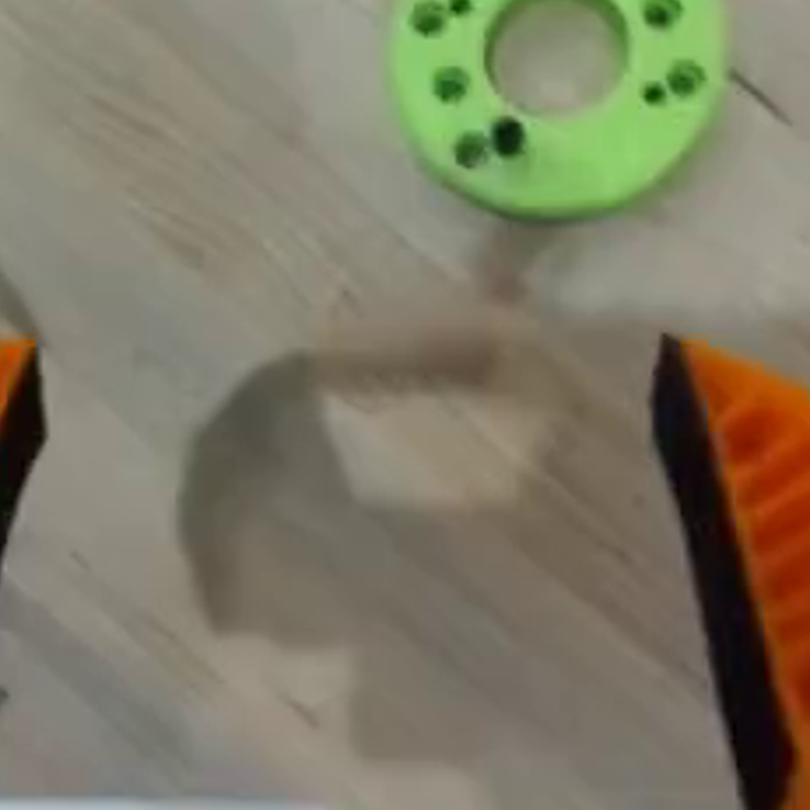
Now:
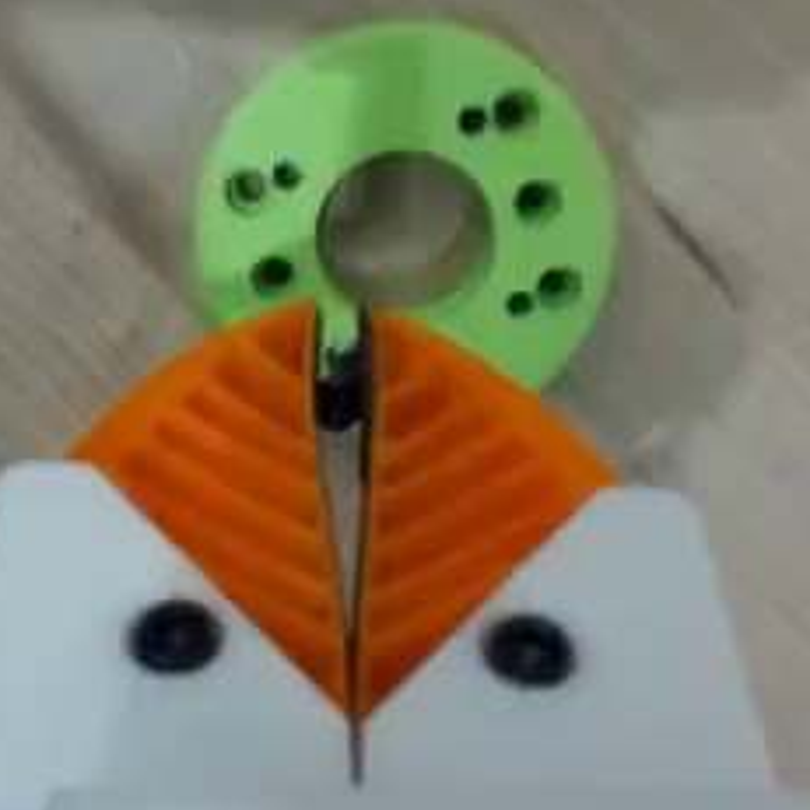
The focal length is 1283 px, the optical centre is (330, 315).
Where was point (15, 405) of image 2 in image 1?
[214, 290]
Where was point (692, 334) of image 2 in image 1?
[770, 168]
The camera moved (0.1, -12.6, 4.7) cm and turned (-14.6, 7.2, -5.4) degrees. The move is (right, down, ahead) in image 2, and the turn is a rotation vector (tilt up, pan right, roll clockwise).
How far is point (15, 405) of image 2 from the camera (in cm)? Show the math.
In image 1: (214, 290)
Lens distortion: small
Corrected for the turn = (214, 290) rotated by (14.6, -7.2, 5.4) degrees = (59, -70)
Shift in y = -70 − 405 = -475 px
Pixels from centre = -70 − 315 = -385 px
Depth = (focal length × move down − pixels from centre × move ahead) / shift = (1283 × (-12.6) − (-385) × 4.7) / (-475) = (-16165.8 − (-1809.5)) / (-475) = -14356.3 / (-475) = 30.2 cm
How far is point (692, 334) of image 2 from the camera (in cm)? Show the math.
In image 1: (770, 168)
Lens distortion: small
Corrected for the turn = (770, 168) rotated by (14.6, -7.2, 5.4) degrees = (644, -132)
Shift in y = -132 − 334 = -466 px
Pixels from centre = -132 − 315 = -447 px
Depth = (focal length × move down − pixels from centre × move ahead) / shift = (1283 × (-12.6) − (-447) × 4.7) / (-466) = (-16165.8 − (-2100.9)) / (-466) = -14064.9 / (-466) = 30.2 cm
